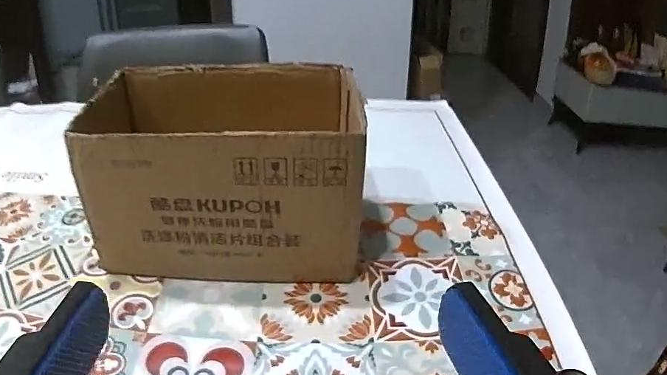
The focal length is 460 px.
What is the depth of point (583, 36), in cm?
202.9
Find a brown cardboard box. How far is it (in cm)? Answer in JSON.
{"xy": [203, 171], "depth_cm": 33.0}
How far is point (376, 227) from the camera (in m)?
0.452
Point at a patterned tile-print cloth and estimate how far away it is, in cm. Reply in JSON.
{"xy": [252, 368], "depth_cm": 31.2}
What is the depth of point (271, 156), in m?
0.320
